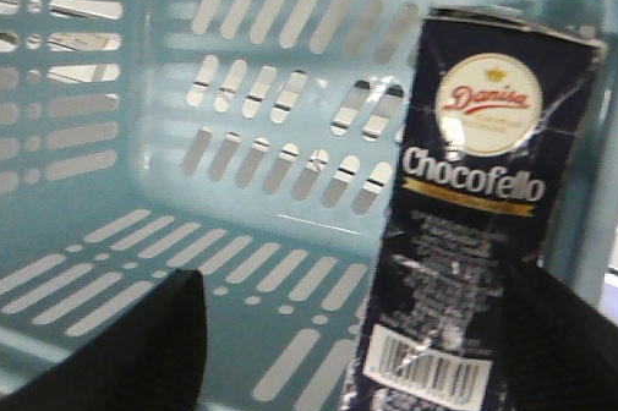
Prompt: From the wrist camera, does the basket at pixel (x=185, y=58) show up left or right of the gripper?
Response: Left, as far as I can tell.

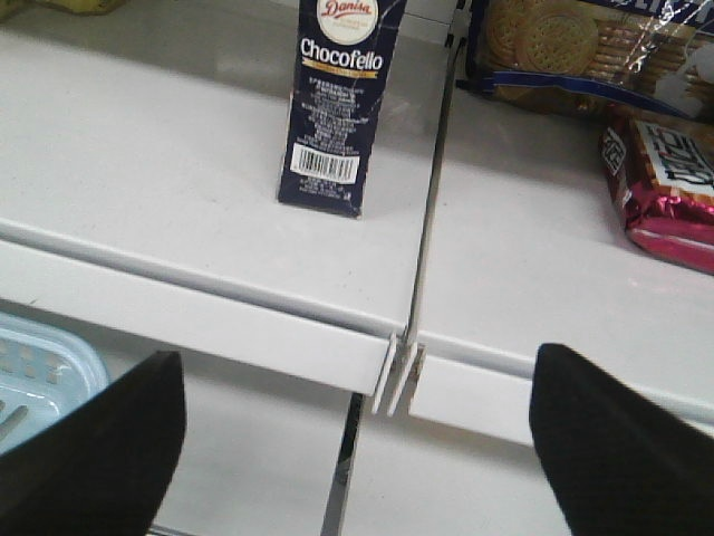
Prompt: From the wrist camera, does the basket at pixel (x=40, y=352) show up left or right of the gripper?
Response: Left, as far as I can tell.

